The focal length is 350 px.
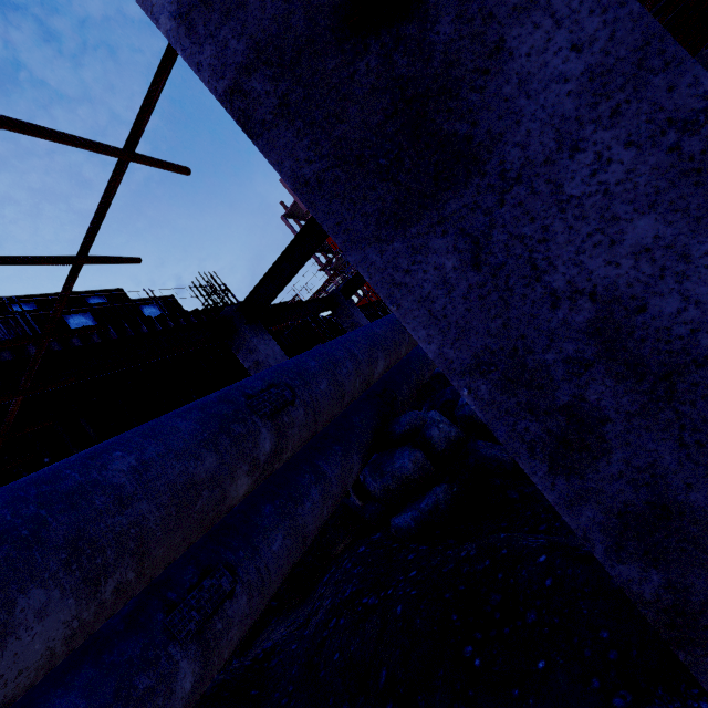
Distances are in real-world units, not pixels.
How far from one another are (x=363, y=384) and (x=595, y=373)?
295 cm

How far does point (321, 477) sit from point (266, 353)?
477 centimetres

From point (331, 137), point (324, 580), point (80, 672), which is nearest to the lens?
point (331, 137)

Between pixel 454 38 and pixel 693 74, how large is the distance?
1.23 ft

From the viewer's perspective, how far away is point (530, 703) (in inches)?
52.9

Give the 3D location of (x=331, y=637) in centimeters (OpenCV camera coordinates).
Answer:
(-15, 192, 239)

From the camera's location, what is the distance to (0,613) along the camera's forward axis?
1062 mm

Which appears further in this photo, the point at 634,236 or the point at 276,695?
the point at 276,695

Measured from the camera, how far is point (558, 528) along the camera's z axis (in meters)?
2.59

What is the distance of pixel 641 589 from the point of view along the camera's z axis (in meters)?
0.73

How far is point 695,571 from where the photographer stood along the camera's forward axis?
2.24ft

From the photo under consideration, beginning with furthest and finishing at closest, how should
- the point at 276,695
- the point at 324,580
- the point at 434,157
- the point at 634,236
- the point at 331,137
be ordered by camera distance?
the point at 324,580 > the point at 276,695 > the point at 331,137 > the point at 434,157 > the point at 634,236

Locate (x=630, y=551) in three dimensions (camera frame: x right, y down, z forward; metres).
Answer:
(0.56, 0.40, 0.72)

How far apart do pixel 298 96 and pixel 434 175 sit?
1.17 ft

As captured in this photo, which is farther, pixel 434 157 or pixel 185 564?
pixel 185 564

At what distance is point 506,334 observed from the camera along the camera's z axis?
0.72 metres

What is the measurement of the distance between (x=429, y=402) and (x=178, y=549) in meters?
4.63

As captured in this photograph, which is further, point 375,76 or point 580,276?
point 375,76

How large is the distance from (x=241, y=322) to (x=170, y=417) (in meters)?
5.84

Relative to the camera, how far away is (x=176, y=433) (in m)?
1.80

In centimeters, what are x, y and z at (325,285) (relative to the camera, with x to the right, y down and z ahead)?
(-174, -420, 2184)

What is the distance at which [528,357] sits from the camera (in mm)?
710

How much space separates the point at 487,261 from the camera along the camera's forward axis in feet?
2.29
